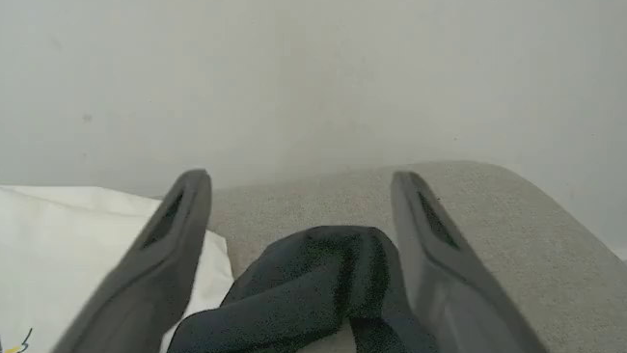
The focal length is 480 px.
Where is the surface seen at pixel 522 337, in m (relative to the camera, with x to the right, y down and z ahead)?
(0.029, 0.023, 0.071)

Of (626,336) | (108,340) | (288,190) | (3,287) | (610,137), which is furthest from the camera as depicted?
(610,137)

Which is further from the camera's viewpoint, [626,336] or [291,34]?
[291,34]

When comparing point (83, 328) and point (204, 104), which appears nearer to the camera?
point (83, 328)

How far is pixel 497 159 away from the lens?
62.2cm

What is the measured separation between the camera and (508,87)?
1.860ft

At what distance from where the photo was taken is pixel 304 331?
27.0 cm

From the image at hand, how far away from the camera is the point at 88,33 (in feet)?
1.572

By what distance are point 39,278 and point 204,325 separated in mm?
165

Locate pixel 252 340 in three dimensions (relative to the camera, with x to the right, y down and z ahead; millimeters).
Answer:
(-33, 86, 261)

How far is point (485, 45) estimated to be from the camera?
534 mm

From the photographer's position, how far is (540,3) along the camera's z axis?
512 millimetres

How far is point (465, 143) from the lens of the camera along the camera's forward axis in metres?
0.604

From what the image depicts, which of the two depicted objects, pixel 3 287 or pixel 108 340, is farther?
pixel 3 287

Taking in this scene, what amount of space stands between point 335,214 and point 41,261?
227 millimetres

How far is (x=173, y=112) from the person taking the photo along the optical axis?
539mm

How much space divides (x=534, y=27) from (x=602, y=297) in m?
0.328

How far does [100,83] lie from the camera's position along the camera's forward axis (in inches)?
20.12

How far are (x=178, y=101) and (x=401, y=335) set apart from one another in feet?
1.244

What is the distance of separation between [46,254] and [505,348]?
36.6 centimetres

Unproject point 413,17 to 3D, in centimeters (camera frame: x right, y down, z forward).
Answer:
(10.8, -17.3, 50.8)

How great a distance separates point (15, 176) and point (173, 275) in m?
0.576

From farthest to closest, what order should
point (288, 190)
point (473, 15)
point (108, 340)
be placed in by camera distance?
point (473, 15) → point (288, 190) → point (108, 340)
